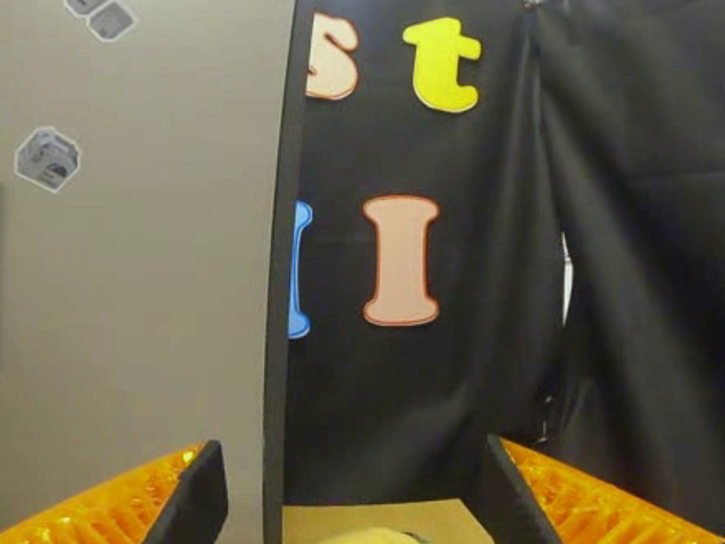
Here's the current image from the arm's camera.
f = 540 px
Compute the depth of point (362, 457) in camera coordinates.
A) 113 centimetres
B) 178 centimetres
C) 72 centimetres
A)

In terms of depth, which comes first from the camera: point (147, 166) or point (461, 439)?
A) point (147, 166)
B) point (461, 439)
A)

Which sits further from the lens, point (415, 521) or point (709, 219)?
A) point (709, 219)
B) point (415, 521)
B)

